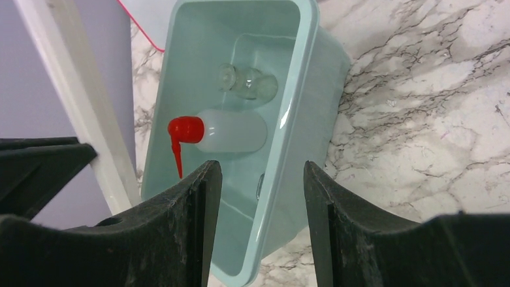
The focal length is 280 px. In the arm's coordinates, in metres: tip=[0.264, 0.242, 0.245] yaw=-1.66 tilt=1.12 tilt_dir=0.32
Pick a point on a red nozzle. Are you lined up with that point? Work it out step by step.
Red nozzle: pixel (185, 126)
Spot straight below the gripper: (395, 162)
Error right in the image ≈ -0.193 m
Error up in the image ≈ 0.046 m
Image right, in the arm's axes = (cos(yaw), sin(yaw)) = (cos(-1.66), sin(-1.66)) = (-0.089, -0.996)
Image up, in the arm's axes = (-sin(yaw), cos(yaw)) = (0.996, -0.089)
Move = error right × image right + error up × image up = -0.193 × (-0.089, -0.996) + 0.046 × (0.996, -0.089) = (0.063, 0.188) m
Target = tip + move = (0.264, 0.242) + (0.063, 0.188) = (0.327, 0.430) m
Length of the move = √(0.063² + 0.188²) = 0.198 m
Lined up (within 0.02 m)? 0.198 ≥ 0.02, so no
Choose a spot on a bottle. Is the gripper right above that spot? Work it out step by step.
Bottle: pixel (222, 131)
Spot straight below the gripper: (395, 162)
Error right in the image ≈ -0.183 m
Error up in the image ≈ 0.042 m
Image right, in the arm's axes = (cos(yaw), sin(yaw)) = (cos(-1.66), sin(-1.66)) = (-0.089, -0.996)
Image up, in the arm's axes = (-sin(yaw), cos(yaw)) = (0.996, -0.089)
Move = error right × image right + error up × image up = -0.183 × (-0.089, -0.996) + 0.042 × (0.996, -0.089) = (0.058, 0.179) m
Target = tip + move = (0.264, 0.242) + (0.058, 0.179) = (0.322, 0.421) m
Length of the move = √(0.058² + 0.179²) = 0.188 m
Lined up (within 0.02 m)? 0.188 ≥ 0.02, so no
